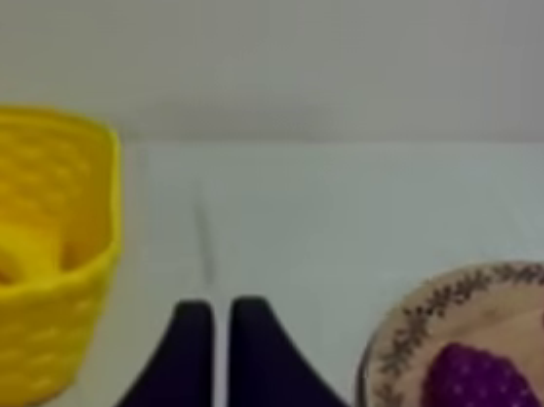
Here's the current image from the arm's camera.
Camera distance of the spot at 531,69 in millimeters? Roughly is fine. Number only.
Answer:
809
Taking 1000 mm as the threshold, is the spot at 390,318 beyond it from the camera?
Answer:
no
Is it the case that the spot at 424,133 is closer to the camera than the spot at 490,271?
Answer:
no
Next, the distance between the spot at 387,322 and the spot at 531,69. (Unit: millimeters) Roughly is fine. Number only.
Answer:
401
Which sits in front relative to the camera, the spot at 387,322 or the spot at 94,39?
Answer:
spot at 387,322
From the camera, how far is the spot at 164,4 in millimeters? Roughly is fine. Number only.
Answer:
704
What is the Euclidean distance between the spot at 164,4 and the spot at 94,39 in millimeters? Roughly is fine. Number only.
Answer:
77
